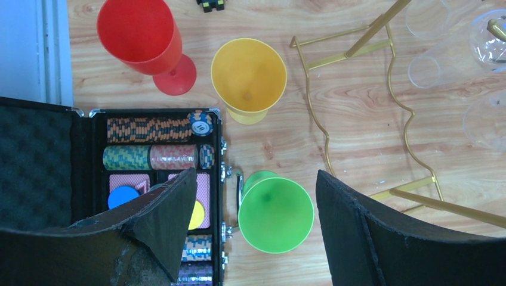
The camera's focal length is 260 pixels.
**From the green cup, is the gripper toward the right or left edge of the image?**
Left

**How should the gripper move laterally to back off from the red goblet: to the right or to the left?**
Right

**Starting from the green cup, which way in the image do you go to reach the red goblet: up or down?**
Up

